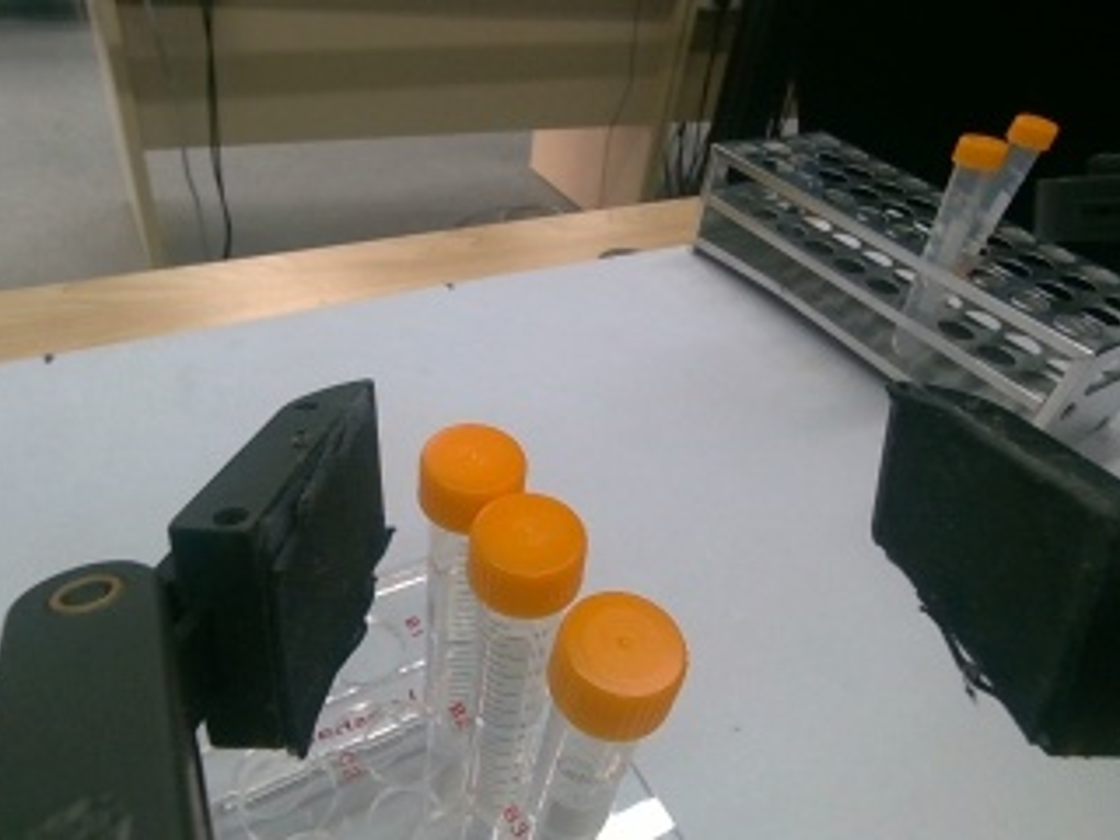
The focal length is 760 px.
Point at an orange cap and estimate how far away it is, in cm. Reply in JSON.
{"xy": [617, 663], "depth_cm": 11.5}
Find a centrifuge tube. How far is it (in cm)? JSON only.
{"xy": [530, 544], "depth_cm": 13.1}
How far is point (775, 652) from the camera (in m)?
0.268
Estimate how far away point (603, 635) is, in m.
0.119
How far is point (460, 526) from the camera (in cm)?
14.4
